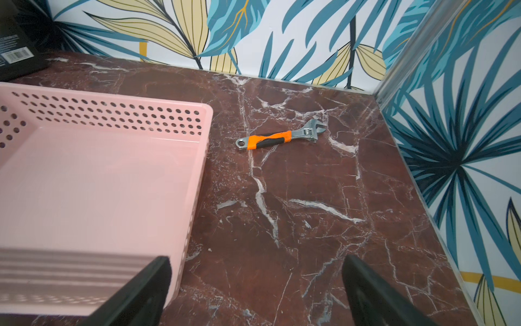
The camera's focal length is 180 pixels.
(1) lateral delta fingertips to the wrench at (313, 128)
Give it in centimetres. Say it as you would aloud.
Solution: twelve centimetres to the right
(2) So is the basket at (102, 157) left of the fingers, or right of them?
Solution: left
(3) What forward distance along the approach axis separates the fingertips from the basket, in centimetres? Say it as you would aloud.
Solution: twenty-two centimetres
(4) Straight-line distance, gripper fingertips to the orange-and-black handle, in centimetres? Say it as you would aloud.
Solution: twenty-eight centimetres
